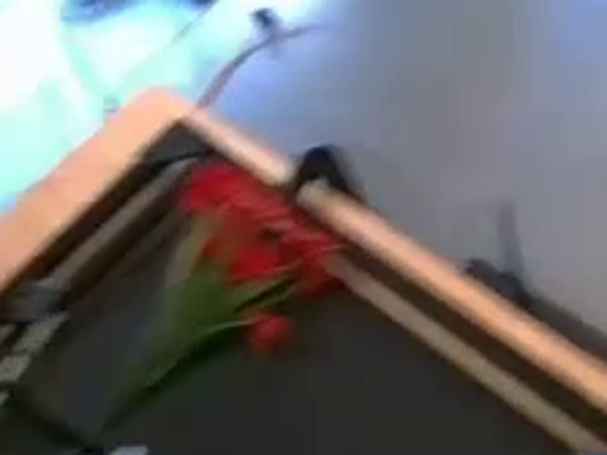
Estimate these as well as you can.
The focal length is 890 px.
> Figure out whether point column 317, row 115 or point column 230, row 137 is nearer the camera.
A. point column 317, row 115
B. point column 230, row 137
B.
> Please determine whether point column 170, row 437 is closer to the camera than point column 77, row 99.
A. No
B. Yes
B.
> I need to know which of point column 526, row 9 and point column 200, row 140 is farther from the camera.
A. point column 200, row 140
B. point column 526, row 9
B.
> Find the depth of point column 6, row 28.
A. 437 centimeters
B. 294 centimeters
B.
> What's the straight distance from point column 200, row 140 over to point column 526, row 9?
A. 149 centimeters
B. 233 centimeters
A.
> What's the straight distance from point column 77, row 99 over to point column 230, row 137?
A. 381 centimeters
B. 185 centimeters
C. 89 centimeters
B.
